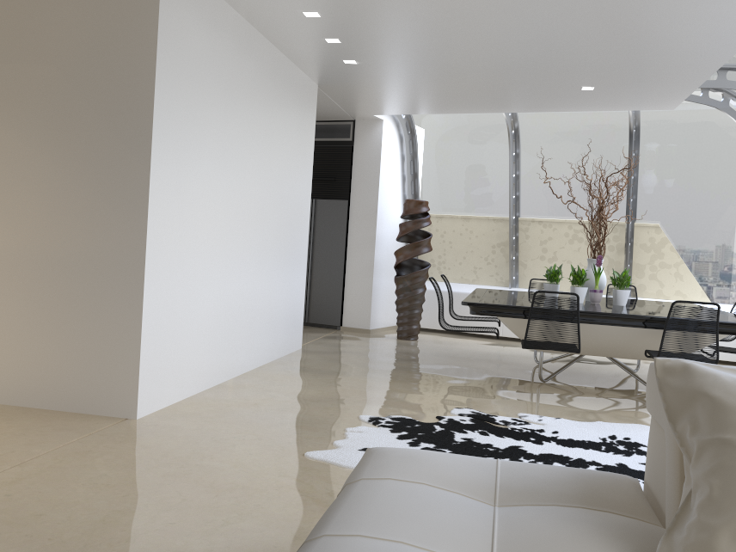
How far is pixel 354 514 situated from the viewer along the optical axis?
6.20 feet

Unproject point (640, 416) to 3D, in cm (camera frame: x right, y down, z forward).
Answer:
(208, 107, 584)

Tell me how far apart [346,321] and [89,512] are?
7.49m

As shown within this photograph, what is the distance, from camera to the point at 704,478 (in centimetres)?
165

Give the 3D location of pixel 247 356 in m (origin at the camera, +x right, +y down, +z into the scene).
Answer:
(-1.06, 0.70, 6.66)

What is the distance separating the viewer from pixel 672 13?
527 cm

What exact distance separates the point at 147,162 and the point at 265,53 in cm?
232

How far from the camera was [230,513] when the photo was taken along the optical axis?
125 inches

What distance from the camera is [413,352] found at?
8.68m

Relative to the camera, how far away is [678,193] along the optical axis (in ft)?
32.2

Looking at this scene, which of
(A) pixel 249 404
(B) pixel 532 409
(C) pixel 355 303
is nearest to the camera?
(A) pixel 249 404

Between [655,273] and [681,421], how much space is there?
29.2 ft

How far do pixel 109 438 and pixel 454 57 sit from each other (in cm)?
443

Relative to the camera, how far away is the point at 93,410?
4.75 meters

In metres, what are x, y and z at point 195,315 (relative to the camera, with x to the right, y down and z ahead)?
(-1.24, 0.29, 5.49)

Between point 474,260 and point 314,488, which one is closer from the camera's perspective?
point 314,488

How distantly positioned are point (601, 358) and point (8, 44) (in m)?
7.28

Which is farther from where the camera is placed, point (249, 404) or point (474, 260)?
point (474, 260)

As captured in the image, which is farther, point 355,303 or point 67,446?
point 355,303

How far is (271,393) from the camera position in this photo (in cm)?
580

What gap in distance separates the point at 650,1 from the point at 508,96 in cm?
328

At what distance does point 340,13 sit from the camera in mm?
5739

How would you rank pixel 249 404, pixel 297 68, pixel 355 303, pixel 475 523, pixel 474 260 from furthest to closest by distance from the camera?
pixel 474 260 → pixel 355 303 → pixel 297 68 → pixel 249 404 → pixel 475 523
